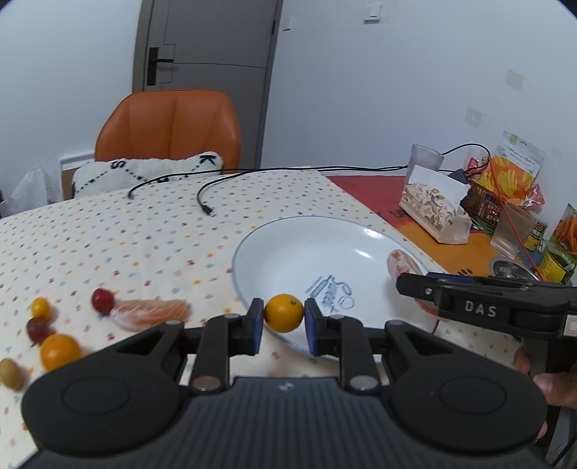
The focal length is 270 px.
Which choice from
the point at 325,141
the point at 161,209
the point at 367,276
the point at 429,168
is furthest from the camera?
the point at 325,141

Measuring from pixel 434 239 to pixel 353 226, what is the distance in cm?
20.2

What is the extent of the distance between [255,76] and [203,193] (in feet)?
4.800

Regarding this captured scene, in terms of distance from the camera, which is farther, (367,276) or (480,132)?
(480,132)

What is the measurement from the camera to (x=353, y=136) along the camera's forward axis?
1100mm

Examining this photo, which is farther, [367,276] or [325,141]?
[325,141]

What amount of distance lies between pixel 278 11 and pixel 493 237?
1.787 metres

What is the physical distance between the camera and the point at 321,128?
1264 mm

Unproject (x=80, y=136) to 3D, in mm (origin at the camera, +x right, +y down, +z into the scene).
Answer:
(-1209, -617, 1140)

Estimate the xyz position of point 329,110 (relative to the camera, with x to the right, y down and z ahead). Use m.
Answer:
(0.209, -0.635, 1.189)

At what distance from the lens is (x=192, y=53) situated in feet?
4.025

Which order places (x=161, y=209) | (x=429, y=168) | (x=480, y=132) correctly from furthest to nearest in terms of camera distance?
(x=480, y=132) > (x=429, y=168) > (x=161, y=209)

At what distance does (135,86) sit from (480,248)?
171.0cm

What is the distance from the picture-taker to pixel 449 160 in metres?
0.736

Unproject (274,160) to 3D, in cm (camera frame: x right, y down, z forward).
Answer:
(-7.6, -53.2, 171.4)

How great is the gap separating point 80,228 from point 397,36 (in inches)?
45.34

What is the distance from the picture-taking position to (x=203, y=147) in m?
0.774

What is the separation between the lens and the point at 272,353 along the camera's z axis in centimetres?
20.8

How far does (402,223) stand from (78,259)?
511 millimetres

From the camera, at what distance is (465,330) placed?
24.7 centimetres

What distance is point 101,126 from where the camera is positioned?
3.913 feet

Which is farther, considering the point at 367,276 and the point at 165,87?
the point at 165,87

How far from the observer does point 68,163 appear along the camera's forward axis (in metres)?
1.151
